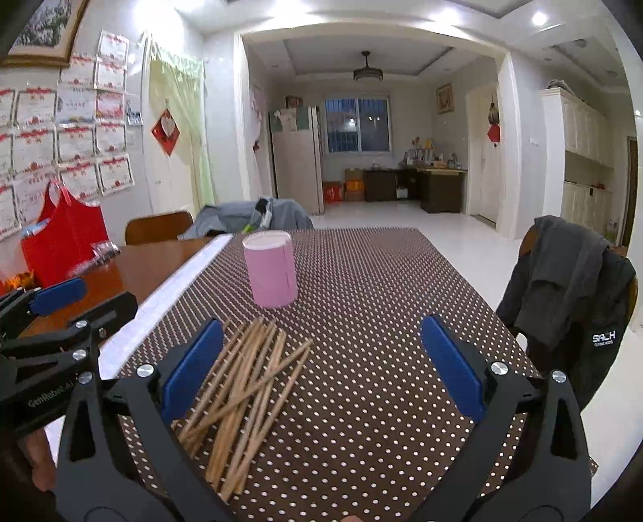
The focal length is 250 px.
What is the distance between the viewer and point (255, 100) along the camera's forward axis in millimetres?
2735

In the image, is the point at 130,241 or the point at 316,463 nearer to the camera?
the point at 316,463

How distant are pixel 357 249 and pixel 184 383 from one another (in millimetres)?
589

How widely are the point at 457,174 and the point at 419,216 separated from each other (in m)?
0.93

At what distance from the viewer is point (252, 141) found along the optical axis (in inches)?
104.71

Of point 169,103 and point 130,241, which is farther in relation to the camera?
point 169,103

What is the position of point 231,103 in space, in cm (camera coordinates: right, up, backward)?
(-90.7, 153.2, -217.0)

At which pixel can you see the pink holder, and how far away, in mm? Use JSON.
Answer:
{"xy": [271, 273], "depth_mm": 388}

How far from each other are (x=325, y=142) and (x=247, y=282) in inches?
171.08

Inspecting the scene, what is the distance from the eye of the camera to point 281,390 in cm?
25.4

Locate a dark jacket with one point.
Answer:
(571, 281)

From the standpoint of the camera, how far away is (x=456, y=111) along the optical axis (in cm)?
307.2

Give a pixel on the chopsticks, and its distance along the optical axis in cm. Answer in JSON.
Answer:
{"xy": [245, 394], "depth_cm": 24.1}

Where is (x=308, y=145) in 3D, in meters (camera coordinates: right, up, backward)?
(-0.151, 1.613, -3.612)

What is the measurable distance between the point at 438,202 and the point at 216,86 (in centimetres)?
336.5

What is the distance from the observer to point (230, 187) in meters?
2.48

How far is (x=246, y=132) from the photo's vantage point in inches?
94.38

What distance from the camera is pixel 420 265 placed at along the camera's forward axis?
20.72 inches

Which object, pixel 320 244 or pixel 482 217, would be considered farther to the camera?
pixel 482 217

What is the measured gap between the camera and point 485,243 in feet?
7.60
